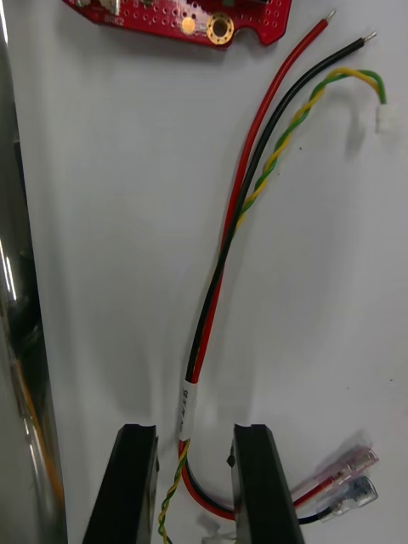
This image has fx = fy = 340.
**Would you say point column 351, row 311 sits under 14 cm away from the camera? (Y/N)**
Y

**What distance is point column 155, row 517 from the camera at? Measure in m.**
approx. 0.125 m

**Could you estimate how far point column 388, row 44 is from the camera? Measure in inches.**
approx. 3.1 in

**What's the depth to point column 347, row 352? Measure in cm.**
approx. 10.4 cm

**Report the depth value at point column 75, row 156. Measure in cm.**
approx. 8.7 cm

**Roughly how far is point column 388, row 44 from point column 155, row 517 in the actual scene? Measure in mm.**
approx. 165 mm

